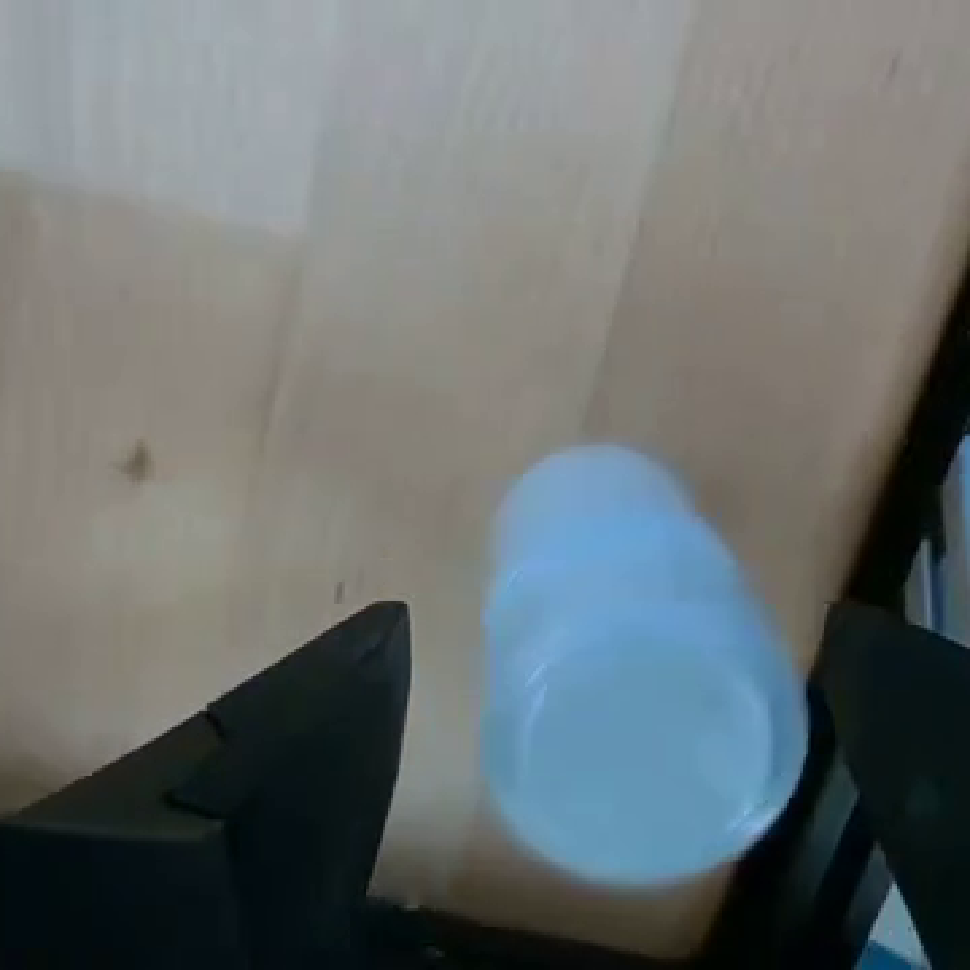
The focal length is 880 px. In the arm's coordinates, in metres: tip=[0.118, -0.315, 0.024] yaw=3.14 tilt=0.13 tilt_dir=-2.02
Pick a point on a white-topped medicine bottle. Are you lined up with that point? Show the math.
White-topped medicine bottle: pixel (637, 688)
Going straight down, the gripper lands at: (611, 645)
Offset right in the image ≈ -0.001 m
Offset up in the image ≈ 0.008 m, after correcting for the viewing angle (in raw pixels, the point is below the landing spot)
Image right, in the arm's axes = (cos(yaw), sin(yaw)) = (cos(3.14), sin(3.14)) = (-1.000, 0.002)
Image up, in the arm's axes = (-sin(yaw), cos(yaw)) = (-0.002, -1.000)
Move = offset right · image right + offset up · image up = -0.001 · (-1.000, 0.002) + 0.008 · (-0.002, -1.000) = (0.001, -0.008) m
New position = tip + move = (0.118, -0.315) + (0.001, -0.008) = (0.119, -0.323) m
Distance to move = √(0.001² + (-0.008)²) = 0.008 m
Lined up (within 0.02 m)? 0.008 < 0.02, so yes
